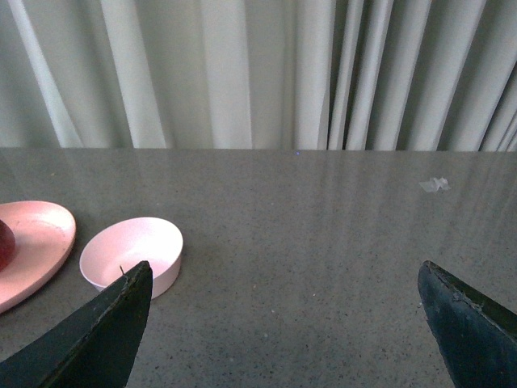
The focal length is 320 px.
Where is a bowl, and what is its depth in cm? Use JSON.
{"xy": [149, 238], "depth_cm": 43.8}
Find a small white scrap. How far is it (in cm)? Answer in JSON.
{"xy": [435, 183], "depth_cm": 60.0}
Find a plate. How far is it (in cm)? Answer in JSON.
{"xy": [42, 225], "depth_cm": 49.1}
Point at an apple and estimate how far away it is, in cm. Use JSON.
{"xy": [8, 242], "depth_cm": 42.3}
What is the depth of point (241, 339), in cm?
33.4
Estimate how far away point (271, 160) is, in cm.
69.4
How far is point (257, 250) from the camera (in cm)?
44.8
